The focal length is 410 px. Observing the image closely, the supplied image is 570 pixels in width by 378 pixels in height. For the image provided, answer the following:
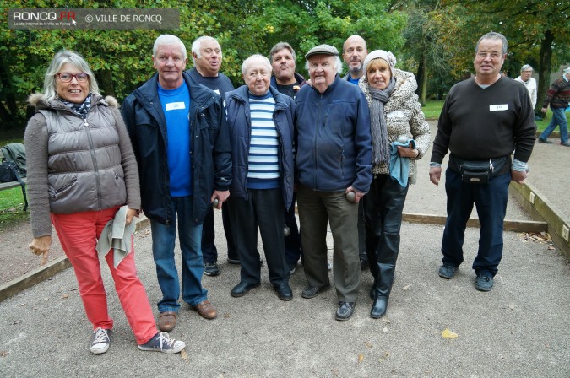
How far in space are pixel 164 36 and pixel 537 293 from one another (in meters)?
3.94

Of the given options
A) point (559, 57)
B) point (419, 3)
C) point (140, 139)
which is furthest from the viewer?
point (419, 3)

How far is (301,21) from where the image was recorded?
16.8 metres

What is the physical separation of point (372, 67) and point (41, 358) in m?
3.39

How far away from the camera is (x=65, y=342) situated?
3.22 m

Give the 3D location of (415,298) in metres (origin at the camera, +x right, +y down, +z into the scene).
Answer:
(1.20, 1.01, 3.81)

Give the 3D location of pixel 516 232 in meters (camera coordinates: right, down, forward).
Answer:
(3.00, 0.56, 5.35)

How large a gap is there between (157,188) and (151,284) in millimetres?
1504

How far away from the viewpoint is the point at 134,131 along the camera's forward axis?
3.13 meters

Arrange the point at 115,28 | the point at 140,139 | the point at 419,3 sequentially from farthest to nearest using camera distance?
the point at 419,3, the point at 115,28, the point at 140,139

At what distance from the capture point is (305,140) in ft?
11.2

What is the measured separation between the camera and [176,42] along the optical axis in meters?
3.06

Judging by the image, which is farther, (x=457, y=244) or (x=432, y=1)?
(x=432, y=1)

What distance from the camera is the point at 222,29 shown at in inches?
537

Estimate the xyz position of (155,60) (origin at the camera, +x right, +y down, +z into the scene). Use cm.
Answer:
(-97, -97, 309)

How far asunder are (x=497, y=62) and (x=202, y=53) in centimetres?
273

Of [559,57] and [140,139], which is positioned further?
[559,57]

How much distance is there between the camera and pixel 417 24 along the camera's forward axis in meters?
27.3

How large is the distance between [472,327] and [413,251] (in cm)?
169

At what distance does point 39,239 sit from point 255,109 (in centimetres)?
190

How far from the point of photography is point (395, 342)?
3.13 meters

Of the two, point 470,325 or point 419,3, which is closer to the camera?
point 470,325

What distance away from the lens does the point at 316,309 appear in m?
3.66
